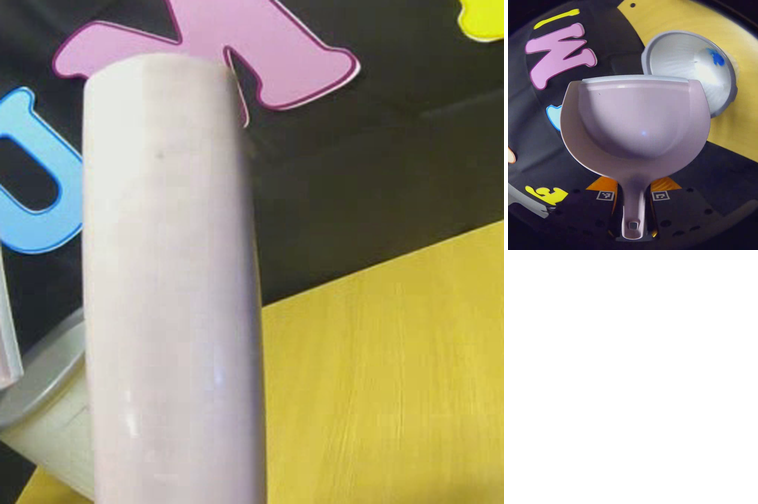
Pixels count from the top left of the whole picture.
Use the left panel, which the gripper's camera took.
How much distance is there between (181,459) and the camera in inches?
3.25

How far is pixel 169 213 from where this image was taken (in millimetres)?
97

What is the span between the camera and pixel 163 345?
88 mm

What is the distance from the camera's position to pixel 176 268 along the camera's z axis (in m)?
0.093

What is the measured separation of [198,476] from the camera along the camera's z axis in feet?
0.269

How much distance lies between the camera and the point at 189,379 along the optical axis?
0.087 metres
